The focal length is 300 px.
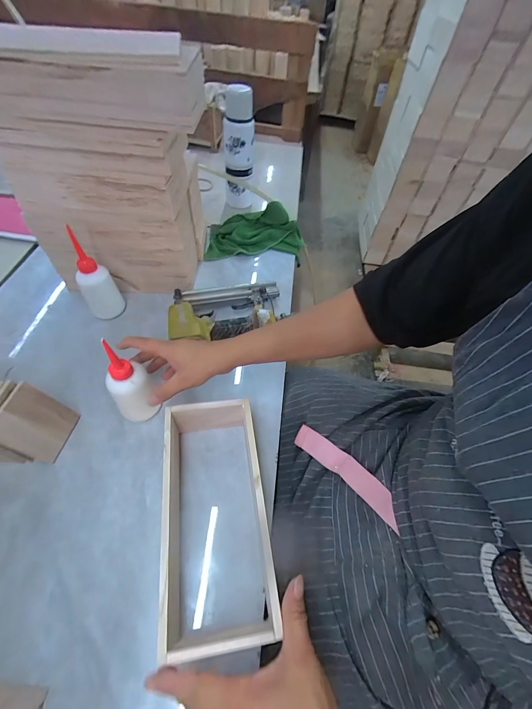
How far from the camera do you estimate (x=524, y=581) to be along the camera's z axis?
0.203 m

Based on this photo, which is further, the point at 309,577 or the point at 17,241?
the point at 17,241

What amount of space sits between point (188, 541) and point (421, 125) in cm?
148.9

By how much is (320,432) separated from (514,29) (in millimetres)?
1351

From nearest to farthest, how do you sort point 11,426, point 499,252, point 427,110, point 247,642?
1. point 499,252
2. point 247,642
3. point 11,426
4. point 427,110

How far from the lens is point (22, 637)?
0.319 meters

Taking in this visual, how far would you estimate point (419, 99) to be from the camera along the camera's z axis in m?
1.258

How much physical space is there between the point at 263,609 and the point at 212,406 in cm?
24.4

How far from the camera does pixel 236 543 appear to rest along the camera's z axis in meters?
0.389

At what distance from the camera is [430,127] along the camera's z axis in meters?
1.137

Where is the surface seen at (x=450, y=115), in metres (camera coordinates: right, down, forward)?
(0.674, -0.873, 1.098)

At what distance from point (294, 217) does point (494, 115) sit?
34.43 inches

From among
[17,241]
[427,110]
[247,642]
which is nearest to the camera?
[247,642]

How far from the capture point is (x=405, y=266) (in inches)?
13.34

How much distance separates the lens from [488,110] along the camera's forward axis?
1070 millimetres

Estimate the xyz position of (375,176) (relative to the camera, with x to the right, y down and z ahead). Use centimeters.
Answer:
(56.1, -91.2, 154.2)

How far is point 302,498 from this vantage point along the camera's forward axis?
403 mm

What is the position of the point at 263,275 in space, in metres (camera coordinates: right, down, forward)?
(-0.007, -0.186, 0.714)

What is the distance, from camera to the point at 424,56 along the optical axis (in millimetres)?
1177

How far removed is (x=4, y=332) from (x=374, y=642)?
2.386 feet

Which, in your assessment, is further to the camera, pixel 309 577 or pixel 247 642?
pixel 309 577

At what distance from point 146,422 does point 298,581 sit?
0.985ft
